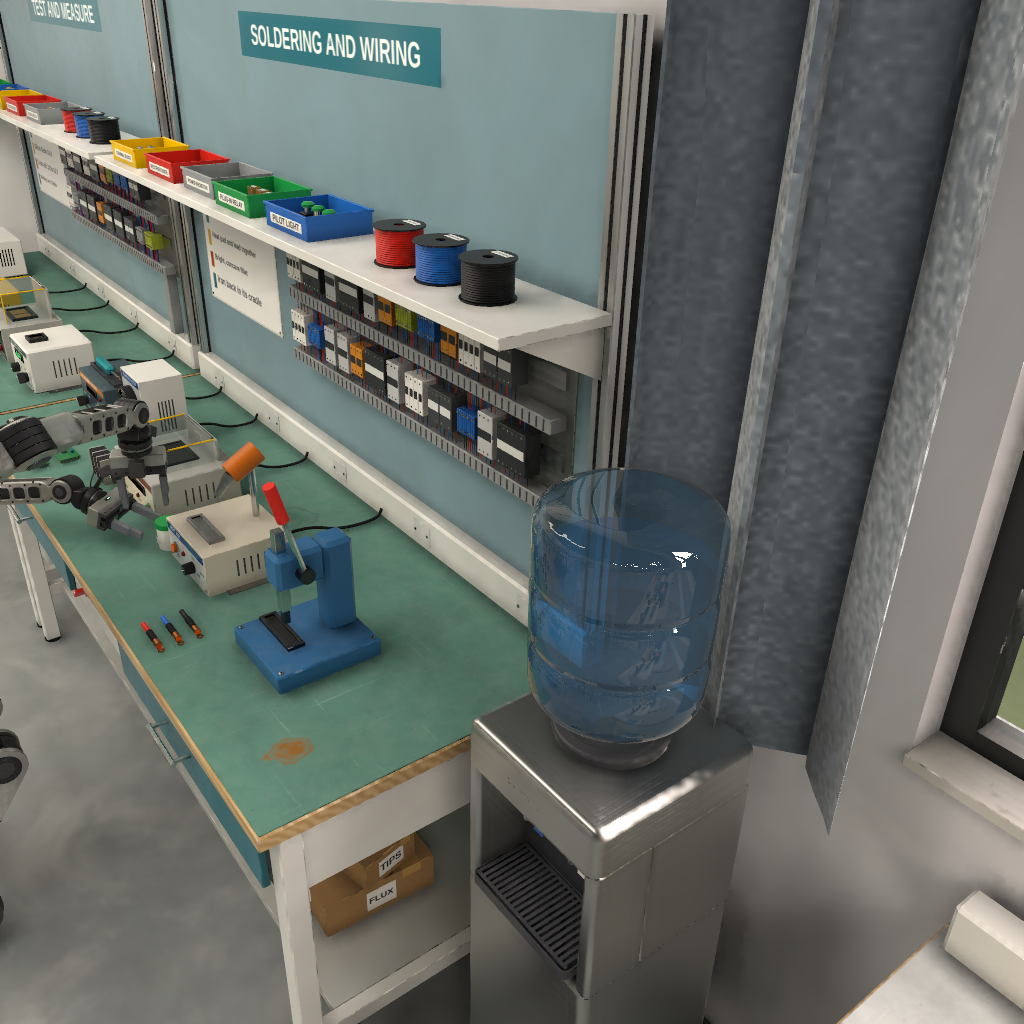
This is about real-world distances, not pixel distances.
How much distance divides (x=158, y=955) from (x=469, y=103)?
1.968 meters

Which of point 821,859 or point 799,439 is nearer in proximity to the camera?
point 799,439

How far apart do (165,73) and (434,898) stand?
2368mm

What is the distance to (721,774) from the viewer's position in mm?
1441

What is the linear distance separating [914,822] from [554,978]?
1.970 feet

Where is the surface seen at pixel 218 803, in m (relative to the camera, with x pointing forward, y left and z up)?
(1.763, 0.533, -0.529)

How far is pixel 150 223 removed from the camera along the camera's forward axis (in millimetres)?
3234

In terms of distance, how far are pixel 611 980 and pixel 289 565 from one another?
0.897m

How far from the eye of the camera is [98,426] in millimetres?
1928

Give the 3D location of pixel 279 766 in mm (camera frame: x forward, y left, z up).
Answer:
(1660, 397, -435)

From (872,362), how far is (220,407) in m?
2.272

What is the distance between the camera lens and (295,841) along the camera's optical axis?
1.598m

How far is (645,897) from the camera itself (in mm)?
1450

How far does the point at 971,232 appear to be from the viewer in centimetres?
103.2

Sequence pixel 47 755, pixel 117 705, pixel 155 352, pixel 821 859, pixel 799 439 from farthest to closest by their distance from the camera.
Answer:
pixel 155 352
pixel 117 705
pixel 47 755
pixel 821 859
pixel 799 439

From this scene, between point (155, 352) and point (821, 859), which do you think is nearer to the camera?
point (821, 859)

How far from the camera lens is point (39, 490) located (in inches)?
88.93

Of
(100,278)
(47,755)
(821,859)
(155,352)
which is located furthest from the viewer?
(100,278)

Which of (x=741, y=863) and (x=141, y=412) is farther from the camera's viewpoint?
(x=141, y=412)

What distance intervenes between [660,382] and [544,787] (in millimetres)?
615

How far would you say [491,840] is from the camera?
5.369 feet

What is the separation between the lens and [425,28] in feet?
5.893

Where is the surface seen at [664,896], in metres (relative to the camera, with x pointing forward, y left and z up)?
(1.486, -0.233, -0.589)
